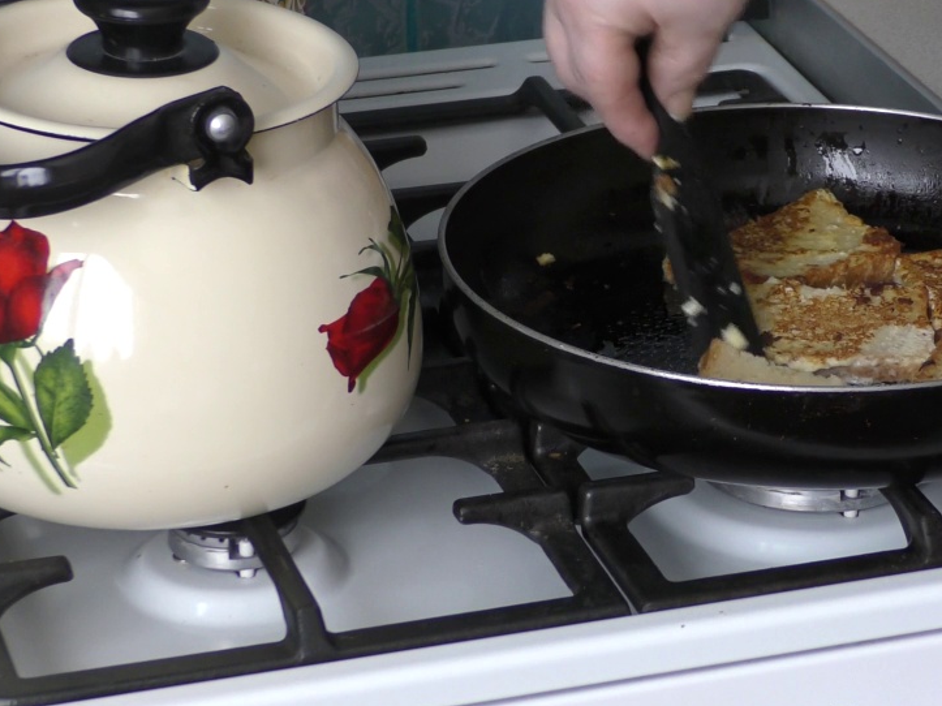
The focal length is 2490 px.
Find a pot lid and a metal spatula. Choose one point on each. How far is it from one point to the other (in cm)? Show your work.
Pot lid: at (136, 56), depth ≈ 82.5 cm
Metal spatula: at (696, 235), depth ≈ 97.3 cm
Offset across the image ≈ 19.6 cm
Depth offset = 97.3 - 82.5 = 14.8 cm
Total distance = sqrt(offset across the image^2 + depth offset^2) = sqrt(19.6^2 + 14.8^2) = 24.6 cm
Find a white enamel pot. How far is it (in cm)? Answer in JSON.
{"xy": [133, 250], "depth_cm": 79.5}
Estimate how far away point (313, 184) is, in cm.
82.9
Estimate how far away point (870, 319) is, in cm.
101.2
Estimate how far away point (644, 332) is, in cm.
102.1
